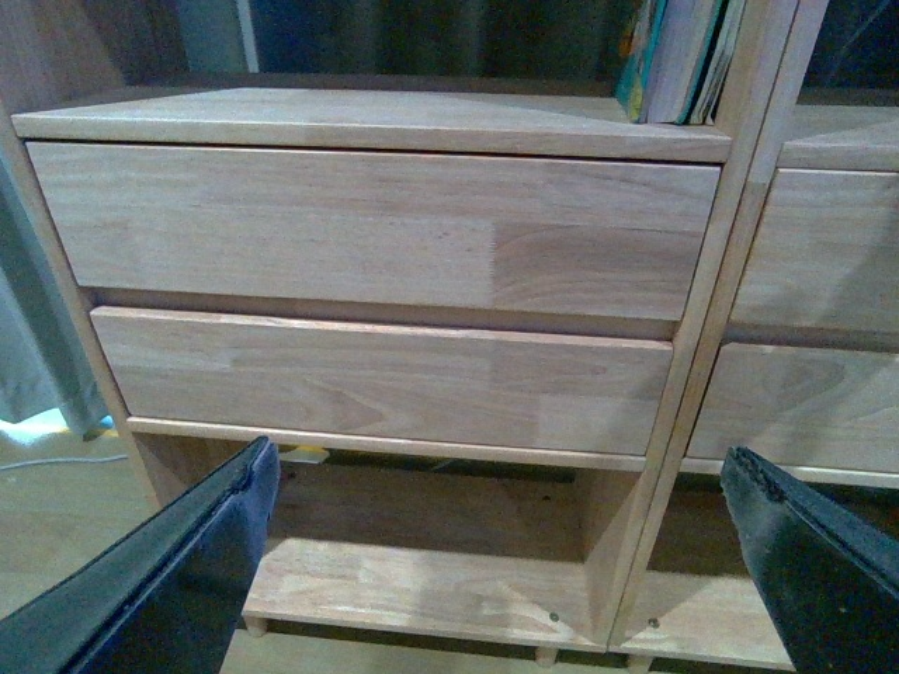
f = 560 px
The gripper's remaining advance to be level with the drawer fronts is 363 millimetres.
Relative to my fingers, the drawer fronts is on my left.
